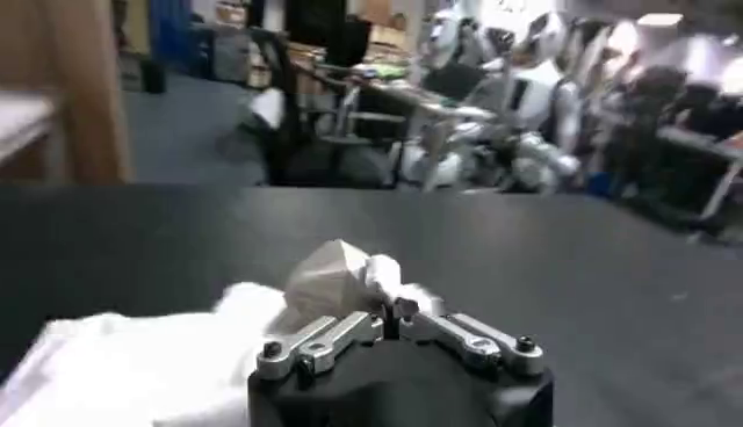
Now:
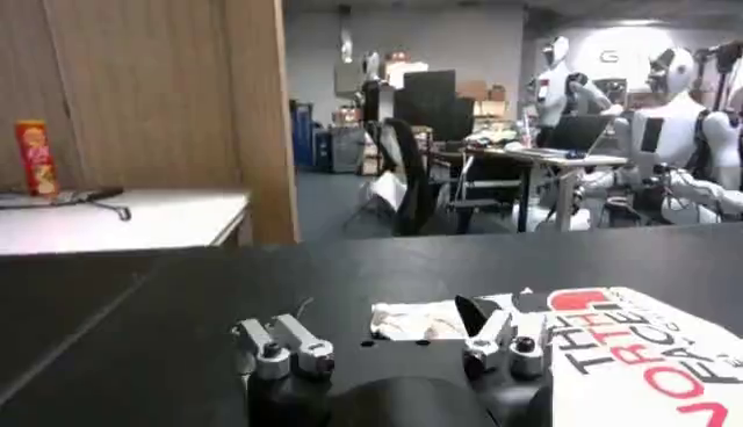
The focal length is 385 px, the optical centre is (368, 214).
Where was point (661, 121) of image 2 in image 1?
[526, 84]
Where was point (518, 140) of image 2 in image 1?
[404, 78]
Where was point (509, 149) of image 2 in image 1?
[392, 86]
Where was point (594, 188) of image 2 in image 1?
[464, 138]
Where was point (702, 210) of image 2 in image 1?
[543, 170]
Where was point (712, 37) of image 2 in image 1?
[585, 10]
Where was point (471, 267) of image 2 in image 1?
[292, 233]
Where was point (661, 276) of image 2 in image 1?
[472, 255]
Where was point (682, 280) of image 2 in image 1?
[488, 260]
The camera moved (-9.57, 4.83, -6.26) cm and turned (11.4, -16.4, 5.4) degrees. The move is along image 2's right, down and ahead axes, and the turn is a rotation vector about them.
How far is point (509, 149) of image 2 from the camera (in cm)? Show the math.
Same point in image 1: (392, 86)
Lens distortion: small
With the camera's turn undone = (392, 86) rotated by (-11.4, 16.4, -5.4) degrees = (495, 156)
Shift in x = 495 − 509 = -14 px
Pixels from centre = 495 − 368 = 127 px
Depth = (focal length × move right − pixels from centre × move ahead) / shift = (385 × (-9.57) − 127 × (-6.26)) / (-14) = (-3684.45 − (-795.02)) / (-14) = -2889.43 / (-14) = 206.4 cm
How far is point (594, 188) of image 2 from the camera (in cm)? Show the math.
Same point in image 1: (464, 138)
Lens distortion: small
With the camera's turn undone = (464, 138) rotated by (-11.4, 16.4, -5.4) degrees = (585, 197)
Shift in x = 585 − 594 = -9 px, too small to triangulate
Depth by eye ≈ 205.5 cm
